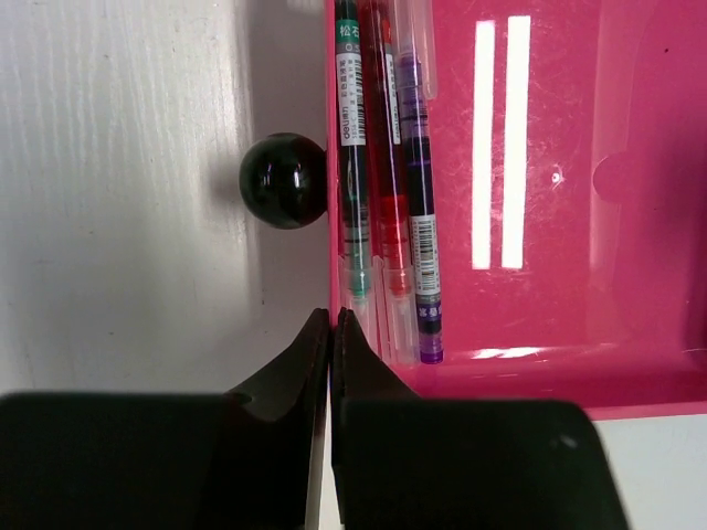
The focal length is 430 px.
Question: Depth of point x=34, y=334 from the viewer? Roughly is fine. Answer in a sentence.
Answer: I'd estimate 0.17 metres.

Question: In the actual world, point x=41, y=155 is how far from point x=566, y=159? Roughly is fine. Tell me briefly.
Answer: About 0.21 metres apart.

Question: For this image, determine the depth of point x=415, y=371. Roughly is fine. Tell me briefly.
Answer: About 0.18 metres from the camera.

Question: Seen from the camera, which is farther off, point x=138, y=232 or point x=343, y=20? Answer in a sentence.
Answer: Point x=138, y=232 is further away.

